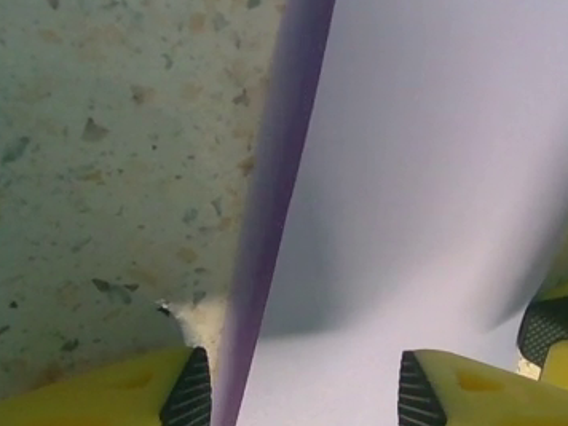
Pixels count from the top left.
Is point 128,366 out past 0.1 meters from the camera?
nope

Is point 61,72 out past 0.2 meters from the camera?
nope

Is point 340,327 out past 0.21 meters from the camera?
nope

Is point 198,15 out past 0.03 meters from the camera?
yep

